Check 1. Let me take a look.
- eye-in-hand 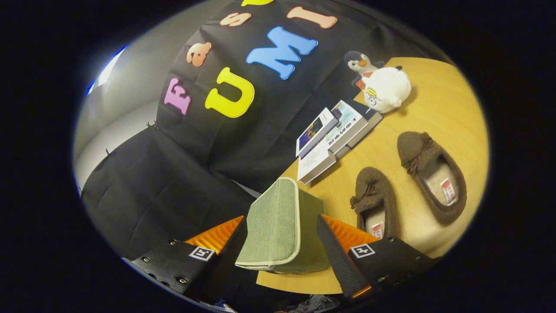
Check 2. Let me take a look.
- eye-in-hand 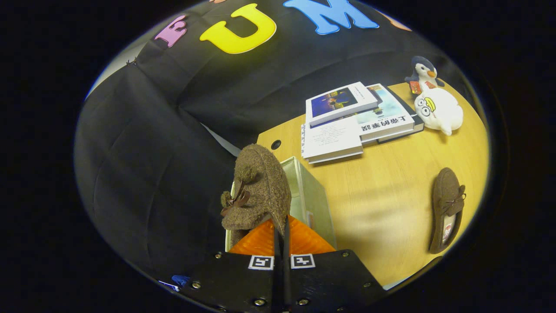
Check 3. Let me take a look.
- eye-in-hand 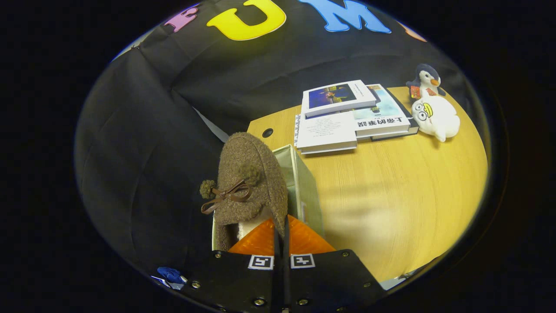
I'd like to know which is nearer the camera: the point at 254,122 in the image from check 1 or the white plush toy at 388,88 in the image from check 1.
the white plush toy at 388,88 in the image from check 1
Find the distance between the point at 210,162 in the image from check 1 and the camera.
1125 millimetres
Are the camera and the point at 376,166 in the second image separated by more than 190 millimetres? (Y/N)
Y
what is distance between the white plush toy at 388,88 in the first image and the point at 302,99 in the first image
542 millimetres
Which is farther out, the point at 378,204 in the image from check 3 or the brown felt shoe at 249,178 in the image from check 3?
the point at 378,204 in the image from check 3
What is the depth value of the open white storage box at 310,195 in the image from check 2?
254 millimetres
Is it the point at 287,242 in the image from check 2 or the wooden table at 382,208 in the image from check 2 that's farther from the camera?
the wooden table at 382,208 in the image from check 2
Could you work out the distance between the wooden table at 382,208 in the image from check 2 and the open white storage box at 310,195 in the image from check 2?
189 millimetres
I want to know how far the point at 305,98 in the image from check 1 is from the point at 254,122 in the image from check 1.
367 millimetres
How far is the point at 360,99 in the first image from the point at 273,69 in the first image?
507 millimetres
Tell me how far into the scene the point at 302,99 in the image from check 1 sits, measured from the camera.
752 millimetres
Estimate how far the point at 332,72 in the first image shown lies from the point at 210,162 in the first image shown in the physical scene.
1184 millimetres
